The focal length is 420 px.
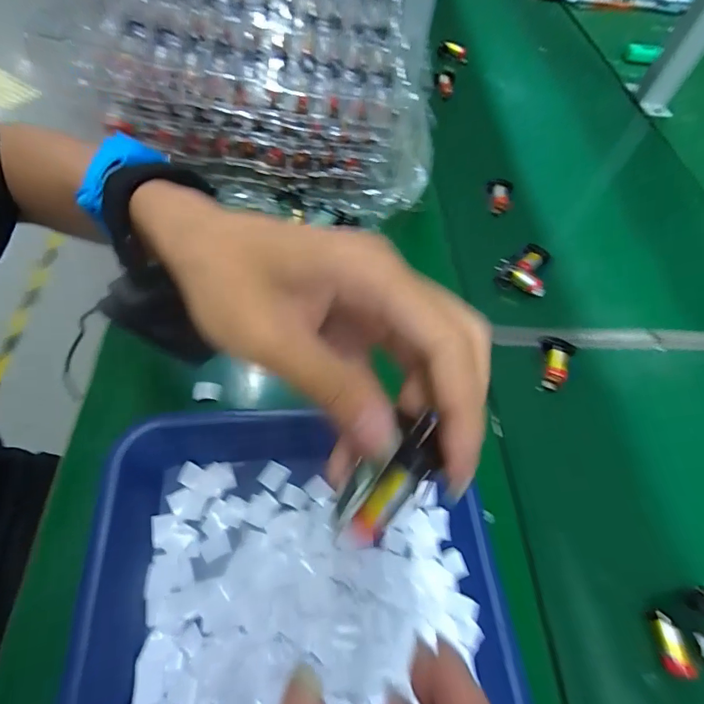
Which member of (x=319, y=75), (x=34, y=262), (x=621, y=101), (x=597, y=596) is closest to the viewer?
(x=34, y=262)

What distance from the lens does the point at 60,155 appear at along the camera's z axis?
0.860 ft

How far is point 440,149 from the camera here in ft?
2.838

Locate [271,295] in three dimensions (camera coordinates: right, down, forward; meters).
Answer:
(-0.029, -0.020, 0.150)

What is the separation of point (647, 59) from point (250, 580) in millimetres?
1086

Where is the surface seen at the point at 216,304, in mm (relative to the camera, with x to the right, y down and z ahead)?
(-50, -18, 156)

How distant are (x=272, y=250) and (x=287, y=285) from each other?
0.57 inches

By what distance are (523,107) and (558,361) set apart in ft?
2.117

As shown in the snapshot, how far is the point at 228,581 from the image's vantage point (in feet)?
0.900

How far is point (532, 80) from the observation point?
0.807 metres

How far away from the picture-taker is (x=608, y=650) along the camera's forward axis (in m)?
0.601

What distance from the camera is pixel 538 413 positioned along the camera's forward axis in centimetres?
77.4

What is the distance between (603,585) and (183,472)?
68.5 centimetres

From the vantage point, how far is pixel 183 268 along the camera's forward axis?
15.9 cm

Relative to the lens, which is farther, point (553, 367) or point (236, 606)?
point (553, 367)

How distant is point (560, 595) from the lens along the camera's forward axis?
672 mm

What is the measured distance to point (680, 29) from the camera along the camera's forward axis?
650 mm

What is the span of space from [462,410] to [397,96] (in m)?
0.380

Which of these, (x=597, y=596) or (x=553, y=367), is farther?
(x=597, y=596)

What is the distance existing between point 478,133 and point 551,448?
62.6 cm

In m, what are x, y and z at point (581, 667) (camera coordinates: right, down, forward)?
(0.328, 0.451, 0.601)

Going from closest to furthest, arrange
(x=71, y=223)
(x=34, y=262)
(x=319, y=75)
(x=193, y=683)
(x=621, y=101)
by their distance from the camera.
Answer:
(x=193, y=683) < (x=71, y=223) < (x=34, y=262) < (x=319, y=75) < (x=621, y=101)

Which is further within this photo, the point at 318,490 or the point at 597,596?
the point at 597,596
